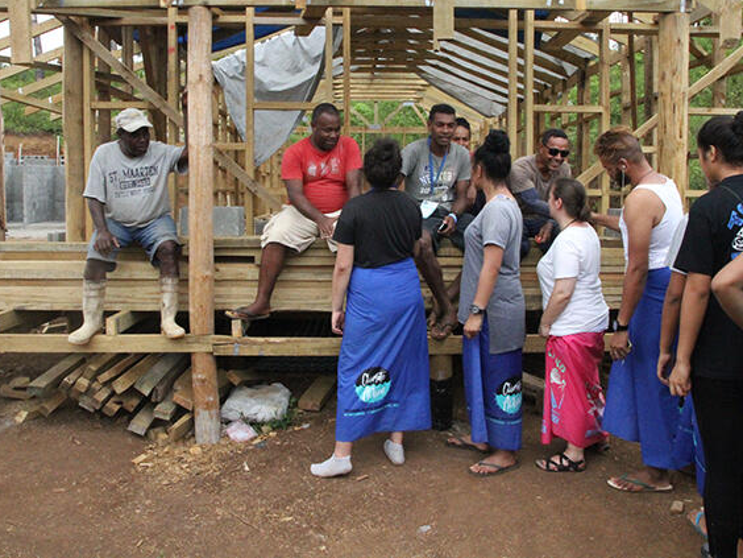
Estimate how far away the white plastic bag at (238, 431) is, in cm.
503.9
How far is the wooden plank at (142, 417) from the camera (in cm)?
511.7
